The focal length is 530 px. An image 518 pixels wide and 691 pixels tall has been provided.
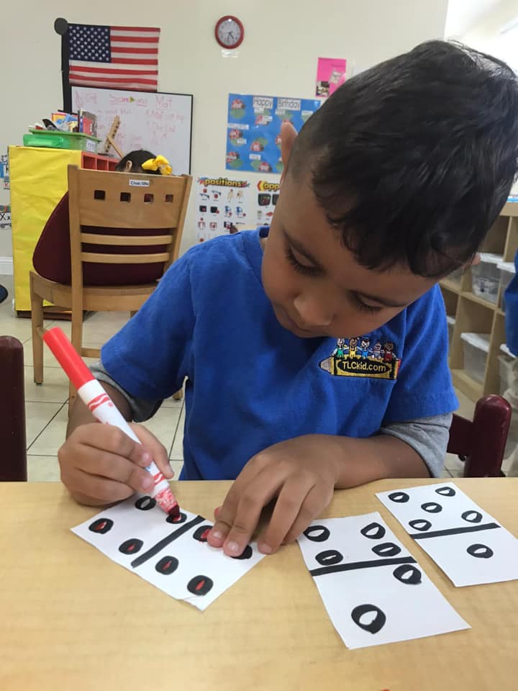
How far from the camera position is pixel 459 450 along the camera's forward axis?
0.74 metres

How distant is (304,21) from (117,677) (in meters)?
4.13

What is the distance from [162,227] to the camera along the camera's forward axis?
2025 millimetres

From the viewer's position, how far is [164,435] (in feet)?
6.26

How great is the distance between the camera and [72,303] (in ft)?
6.37

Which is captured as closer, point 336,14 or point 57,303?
point 57,303

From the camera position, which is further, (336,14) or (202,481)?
(336,14)

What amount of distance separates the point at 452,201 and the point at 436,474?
40 centimetres

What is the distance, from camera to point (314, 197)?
46 cm

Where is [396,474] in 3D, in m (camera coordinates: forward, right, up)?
(0.65, 0.17, -0.16)

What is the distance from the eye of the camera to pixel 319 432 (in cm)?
69

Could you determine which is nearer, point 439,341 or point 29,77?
point 439,341

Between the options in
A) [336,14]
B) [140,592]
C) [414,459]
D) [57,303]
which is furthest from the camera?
[336,14]

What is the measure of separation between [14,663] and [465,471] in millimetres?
605

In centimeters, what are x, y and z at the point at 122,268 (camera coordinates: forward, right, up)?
(202, -52, 30)

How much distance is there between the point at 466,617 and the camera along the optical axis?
1.25ft

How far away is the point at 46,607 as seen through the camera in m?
0.36

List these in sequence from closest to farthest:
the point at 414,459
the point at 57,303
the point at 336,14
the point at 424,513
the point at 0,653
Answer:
the point at 0,653 → the point at 424,513 → the point at 414,459 → the point at 57,303 → the point at 336,14

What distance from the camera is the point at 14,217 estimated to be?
111 inches

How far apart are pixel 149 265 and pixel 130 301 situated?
0.60 ft

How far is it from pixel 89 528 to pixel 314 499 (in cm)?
20

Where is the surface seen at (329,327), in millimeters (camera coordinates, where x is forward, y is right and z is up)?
(528, 70, 18)

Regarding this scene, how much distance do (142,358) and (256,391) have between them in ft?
0.52
